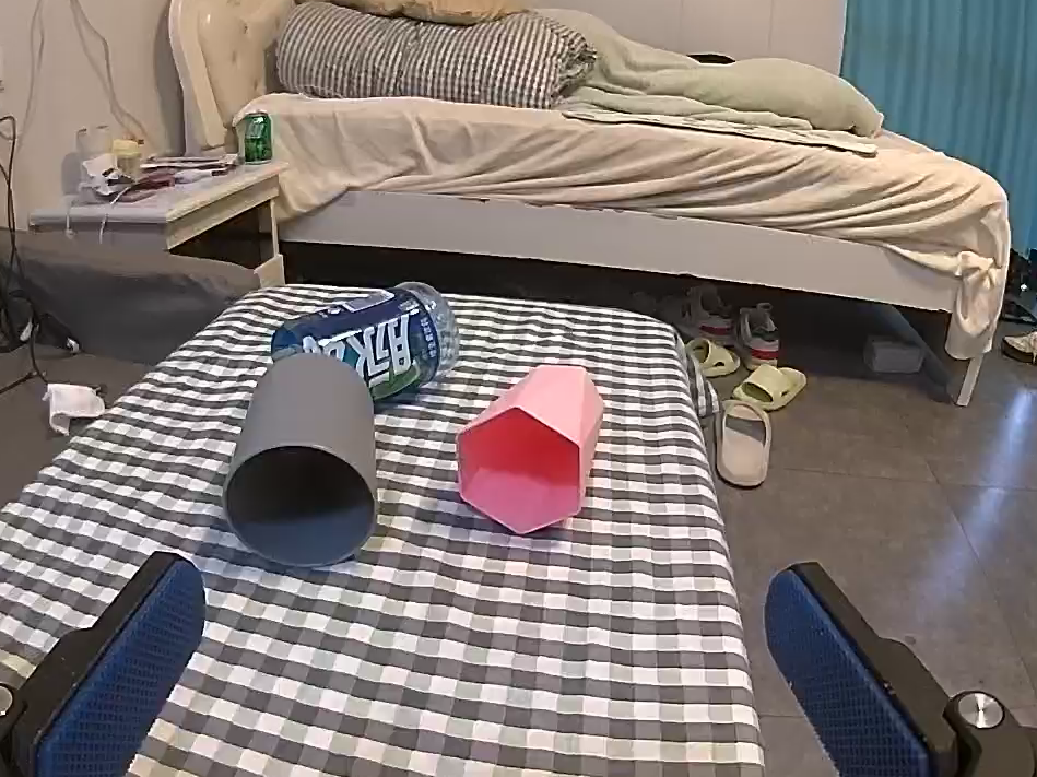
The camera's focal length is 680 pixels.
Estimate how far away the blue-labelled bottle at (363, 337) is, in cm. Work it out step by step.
True size ≈ 6.7 cm
Edges: (350, 299), (384, 399)
Size in the image = √((384 − 350)² + (399 − 299)²) = 106 px
Distance from the camera = focal length × true size / size in the image = 680 × 6.7 / 106 = 43.0 cm
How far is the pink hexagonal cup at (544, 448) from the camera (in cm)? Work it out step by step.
True size ≈ 6.4 cm
Edges: (460, 432), (592, 458)
Size in the image = √((592 − 460)² + (458 − 432)²) = 135 px
Distance from the camera = focal length × true size / size in the image = 680 × 6.4 / 135 = 32.2 cm
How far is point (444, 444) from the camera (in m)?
0.403
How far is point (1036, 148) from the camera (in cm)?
241.3
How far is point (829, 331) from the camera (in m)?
1.828
